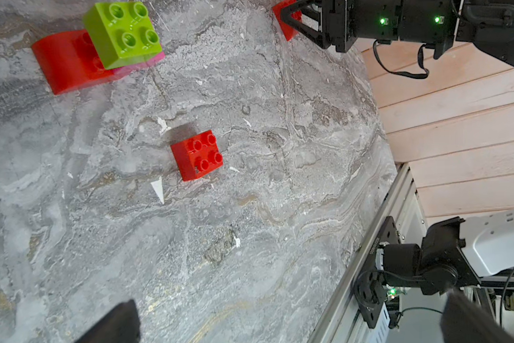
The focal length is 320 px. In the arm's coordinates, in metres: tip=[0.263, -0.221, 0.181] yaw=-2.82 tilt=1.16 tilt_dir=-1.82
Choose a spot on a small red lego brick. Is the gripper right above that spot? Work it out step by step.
Small red lego brick: pixel (197, 156)
Where the gripper would land: (77, 297)
Offset right in the picture: about 0.059 m
Offset up in the picture: about 0.096 m
Picture right, in the arm's axes = (cos(yaw), sin(yaw)) = (cos(-2.82), sin(-2.82)) = (-0.949, -0.316)
Picture up, in the arm's axes = (-sin(yaw), cos(yaw)) = (0.316, -0.949)
Move = offset right * picture right + offset up * picture up = 0.059 * (-0.949, -0.316) + 0.096 * (0.316, -0.949) = (-0.026, -0.110) m
New position = tip + move = (0.263, -0.221) + (-0.026, -0.110) = (0.237, -0.331) m
Length of the move = sqrt((-0.026)^2 + (-0.110)^2) = 0.113 m
Lined up (within 0.02 m)? 0.113 >= 0.02, so no
